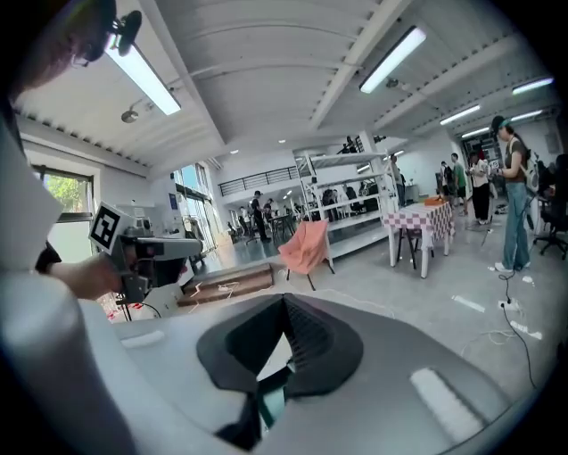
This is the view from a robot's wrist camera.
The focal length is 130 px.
> Camera-to-pixel (192, 230) range?
Roughly 12.3 feet
> So how far away from us is pixel (197, 123) in this picture?
Roughly 5.4 feet
> Can you tell how far pixel (284, 270) is from the camera?
Roughly 8.4 feet
> In terms of distance to the camera, which is greater: pixel (203, 268) or pixel (199, 130)?
Pixel (203, 268)
